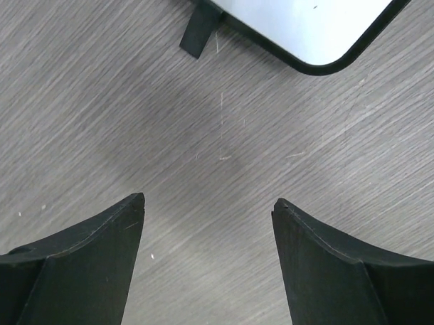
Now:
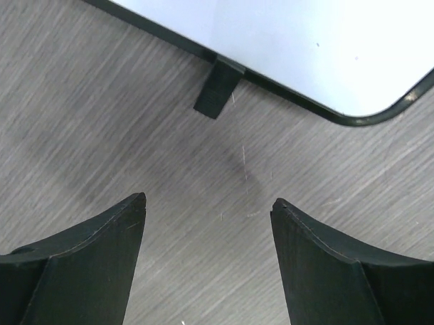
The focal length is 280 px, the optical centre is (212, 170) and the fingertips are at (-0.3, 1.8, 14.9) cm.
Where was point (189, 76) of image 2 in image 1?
[181, 24]
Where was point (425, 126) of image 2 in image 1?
[383, 93]
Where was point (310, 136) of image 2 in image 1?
[282, 90]
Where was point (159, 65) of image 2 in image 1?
[157, 11]
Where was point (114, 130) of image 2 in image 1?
[111, 66]
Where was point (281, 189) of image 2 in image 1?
[252, 137]
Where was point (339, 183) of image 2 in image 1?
[304, 137]
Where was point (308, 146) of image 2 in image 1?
[279, 100]
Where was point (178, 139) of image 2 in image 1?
[166, 80]
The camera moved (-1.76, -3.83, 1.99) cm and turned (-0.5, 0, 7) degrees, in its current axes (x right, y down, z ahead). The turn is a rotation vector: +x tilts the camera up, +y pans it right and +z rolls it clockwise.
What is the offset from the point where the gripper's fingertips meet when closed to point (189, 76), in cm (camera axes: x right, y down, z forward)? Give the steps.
Match in image 1: (181, 24)
Lens distortion: small
With the camera's turn undone = (181, 24) rotated by (0.5, 0, -7) degrees = (163, 26)
Parallax in y = 26 - 76 = -50 px
Pixels from centre = 26 - 170 = -144 px
Depth = (focal length · move down - pixels from centre · move ahead) / parallax = (280 · (-3.83) - (-144) · 1.99) / (-50) = (-1072.4 - (-286.56)) / (-50) = -785.84 / (-50) = 15.7 cm
Right of the camera = (x - centre x) · depth / focal length = (189 - 212) · 15.7 / 280 = -1.3 cm
Down from the camera = (y - centre y) · depth / focal length = (76 - 170) · 15.7 / 280 = -5.3 cm
From the fingertips = (right, down, depth) - fingertips = (-1.3, -5.3, 15.7) - (-0.3, 1.8, 14.9) = (-1.0, -7.1, 0.8) cm
Between the fingers? no
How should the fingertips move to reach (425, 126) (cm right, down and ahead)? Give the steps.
Match in image 1: (383, 93)
Lens distortion: small
With the camera's turn undone = (383, 93) rotated by (0.5, 0, -7) degrees = (373, 70)
Parallax in y = 70 - 126 = -56 px
Pixels from centre = 70 - 170 = -100 px
Depth = (focal length · move down - pixels from centre · move ahead) / parallax = (280 · (-3.83) - (-100) · 1.99) / (-56) = (-1072.4 - (-199)) / (-56) = -873.4 / (-56) = 15.6 cm
Right of the camera = (x - centre x) · depth / focal length = (425 - 212) · 15.6 / 280 = 11.9 cm
Down from the camera = (y - centre y) · depth / focal length = (126 - 170) · 15.6 / 280 = -2.5 cm
From the fingertips = (right, down, depth) - fingertips = (11.9, -2.5, 15.6) - (-0.3, 1.8, 14.9) = (12.2, -4.3, 0.7) cm
Between the fingers? no
